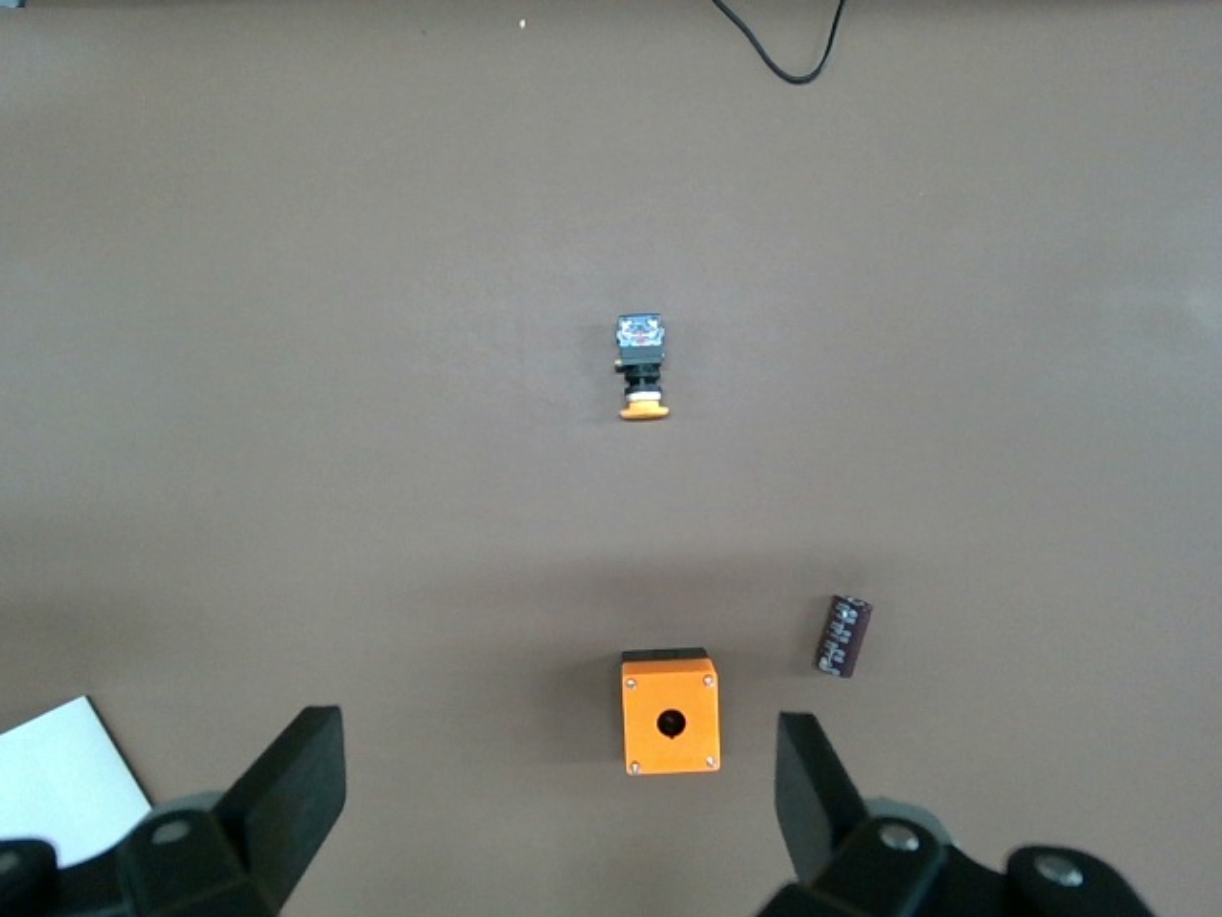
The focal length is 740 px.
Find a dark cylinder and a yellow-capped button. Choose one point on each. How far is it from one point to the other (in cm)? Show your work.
Dark cylinder: pixel (844, 637), depth ~ 59.4 cm
Yellow-capped button: pixel (646, 365), depth ~ 58.1 cm
Offset in the image plane ~ 27.0 cm
Depth offset = 59.4 - 58.1 = 1.3 cm
Distance = sqrt(offset in the image plane**2 + depth offset**2) = sqrt(27.0**2 + 1.3**2) = 27.0 cm
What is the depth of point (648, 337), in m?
0.577
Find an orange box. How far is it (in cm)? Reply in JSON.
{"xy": [669, 711], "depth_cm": 56.2}
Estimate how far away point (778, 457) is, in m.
0.611
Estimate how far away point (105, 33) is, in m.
0.590
